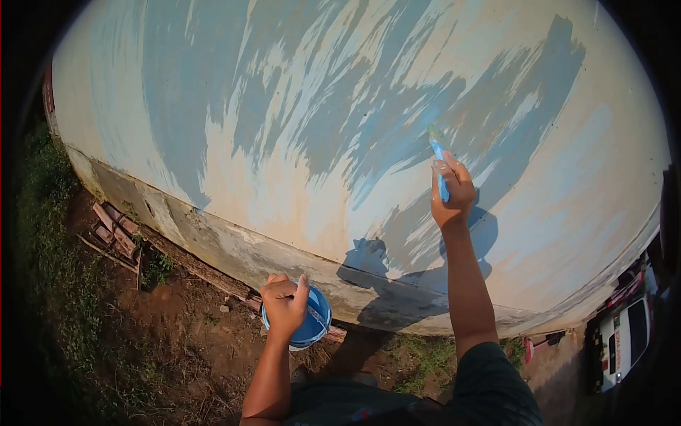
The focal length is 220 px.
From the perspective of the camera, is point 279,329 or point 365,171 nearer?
point 279,329

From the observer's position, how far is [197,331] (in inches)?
42.77

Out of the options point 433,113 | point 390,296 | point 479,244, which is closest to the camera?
point 433,113

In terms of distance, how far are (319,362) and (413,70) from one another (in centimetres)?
153.3

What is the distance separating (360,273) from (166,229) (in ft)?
4.421

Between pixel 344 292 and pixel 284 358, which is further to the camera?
pixel 344 292

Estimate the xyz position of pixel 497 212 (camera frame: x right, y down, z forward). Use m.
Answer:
(0.455, -0.023, 0.533)

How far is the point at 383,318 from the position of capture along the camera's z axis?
1.244m

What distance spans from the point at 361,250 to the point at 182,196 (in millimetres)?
840

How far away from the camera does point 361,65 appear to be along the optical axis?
0.358m

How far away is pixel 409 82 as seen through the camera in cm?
36.1

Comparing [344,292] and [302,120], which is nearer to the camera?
[302,120]

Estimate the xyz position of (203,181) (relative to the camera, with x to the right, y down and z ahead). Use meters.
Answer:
(-0.540, -0.146, 0.700)

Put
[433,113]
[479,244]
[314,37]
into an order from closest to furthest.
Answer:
[314,37] < [433,113] < [479,244]

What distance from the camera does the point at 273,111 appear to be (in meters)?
0.465

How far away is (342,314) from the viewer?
4.242ft

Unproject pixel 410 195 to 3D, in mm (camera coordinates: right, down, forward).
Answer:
(177, -66, 570)

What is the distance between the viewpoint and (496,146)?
15.87 inches

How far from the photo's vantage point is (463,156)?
0.448m

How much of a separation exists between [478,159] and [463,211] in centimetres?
19.6

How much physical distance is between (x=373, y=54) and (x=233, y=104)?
372 mm

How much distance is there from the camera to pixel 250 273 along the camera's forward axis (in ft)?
3.774

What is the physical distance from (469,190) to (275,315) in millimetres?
396
